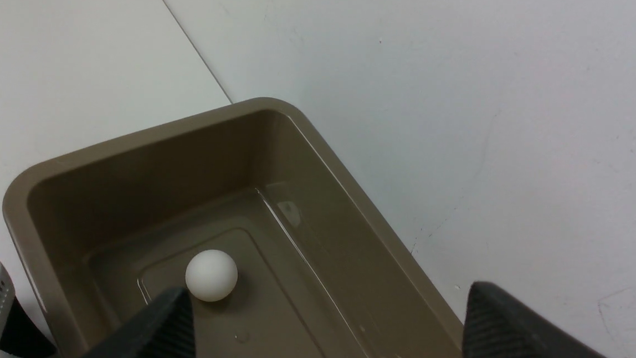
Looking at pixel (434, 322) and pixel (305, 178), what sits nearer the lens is pixel (434, 322).
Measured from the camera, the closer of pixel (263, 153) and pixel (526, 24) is pixel (526, 24).
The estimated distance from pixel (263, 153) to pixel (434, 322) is 0.21 m.
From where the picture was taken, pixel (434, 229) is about 0.35 m away.
